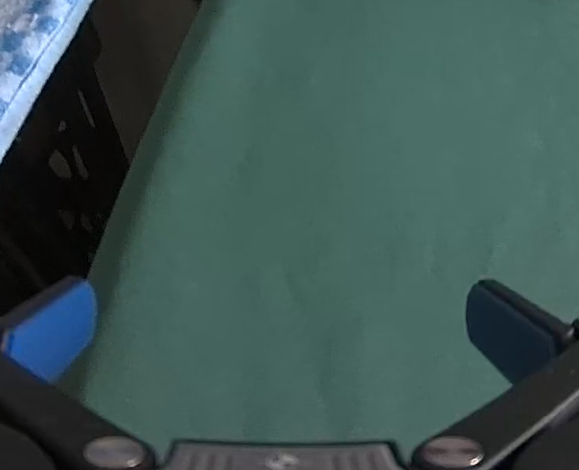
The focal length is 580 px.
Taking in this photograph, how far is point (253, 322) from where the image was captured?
0.811ft

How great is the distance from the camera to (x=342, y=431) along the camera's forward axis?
22.0 cm

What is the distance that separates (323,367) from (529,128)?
0.588 feet

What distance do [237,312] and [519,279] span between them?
13.0 cm

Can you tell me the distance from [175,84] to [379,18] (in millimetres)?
140

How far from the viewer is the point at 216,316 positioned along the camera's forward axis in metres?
0.25

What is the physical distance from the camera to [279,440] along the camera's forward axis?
21.9 cm

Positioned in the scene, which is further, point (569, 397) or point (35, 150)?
point (35, 150)

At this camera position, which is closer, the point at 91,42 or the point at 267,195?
the point at 267,195

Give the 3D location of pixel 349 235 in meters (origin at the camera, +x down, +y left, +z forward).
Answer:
(0.000, -0.028, 0.270)

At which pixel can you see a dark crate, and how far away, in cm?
(52, 173), 65.0 cm

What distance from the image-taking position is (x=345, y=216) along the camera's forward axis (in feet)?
0.91

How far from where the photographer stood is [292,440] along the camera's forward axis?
21.8 centimetres

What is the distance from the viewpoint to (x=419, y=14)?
35.9 centimetres

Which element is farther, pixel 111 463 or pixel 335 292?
pixel 335 292

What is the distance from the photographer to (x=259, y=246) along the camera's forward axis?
0.27 m

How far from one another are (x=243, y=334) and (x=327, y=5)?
23.7 centimetres

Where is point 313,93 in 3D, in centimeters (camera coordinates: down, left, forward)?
(-8.0, -1.4, 32.0)
